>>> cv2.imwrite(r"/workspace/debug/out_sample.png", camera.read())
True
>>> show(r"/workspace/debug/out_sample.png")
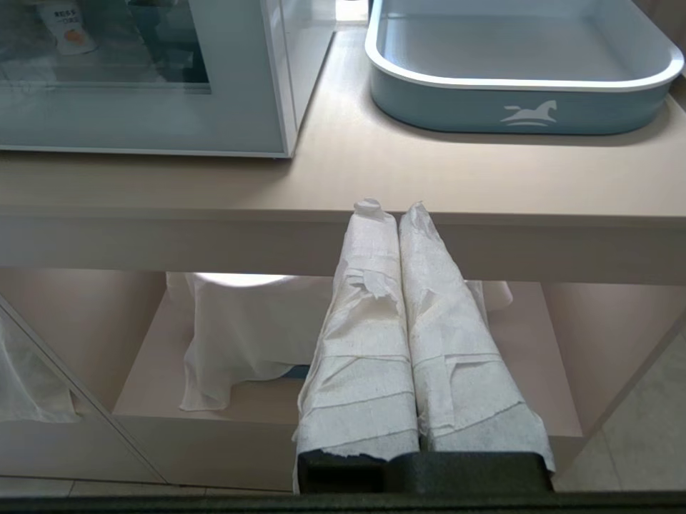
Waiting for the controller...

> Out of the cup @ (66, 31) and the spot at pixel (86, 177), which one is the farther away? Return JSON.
{"result": "spot at pixel (86, 177)"}
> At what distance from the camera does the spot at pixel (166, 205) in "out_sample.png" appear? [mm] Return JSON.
{"result_mm": 439}
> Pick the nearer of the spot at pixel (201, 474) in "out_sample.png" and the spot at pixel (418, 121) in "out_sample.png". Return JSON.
{"result": "spot at pixel (418, 121) in \"out_sample.png\""}
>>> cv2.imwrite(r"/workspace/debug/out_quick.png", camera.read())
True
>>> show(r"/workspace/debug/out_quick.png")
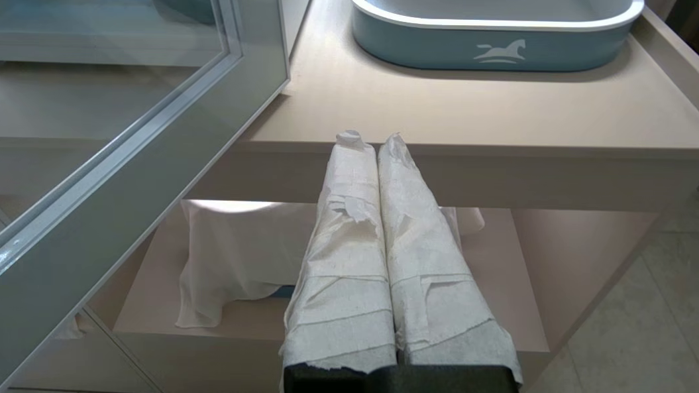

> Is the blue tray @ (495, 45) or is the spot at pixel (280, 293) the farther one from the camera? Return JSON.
{"result": "spot at pixel (280, 293)"}
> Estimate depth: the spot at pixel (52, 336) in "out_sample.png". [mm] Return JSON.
{"result_mm": 684}
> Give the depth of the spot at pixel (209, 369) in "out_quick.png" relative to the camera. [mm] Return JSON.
{"result_mm": 931}
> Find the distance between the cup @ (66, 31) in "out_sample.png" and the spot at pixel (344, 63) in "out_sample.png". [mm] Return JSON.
{"result_mm": 332}
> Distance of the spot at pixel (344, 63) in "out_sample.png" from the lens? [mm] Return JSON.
{"result_mm": 622}
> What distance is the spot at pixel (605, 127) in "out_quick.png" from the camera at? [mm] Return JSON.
{"result_mm": 437}
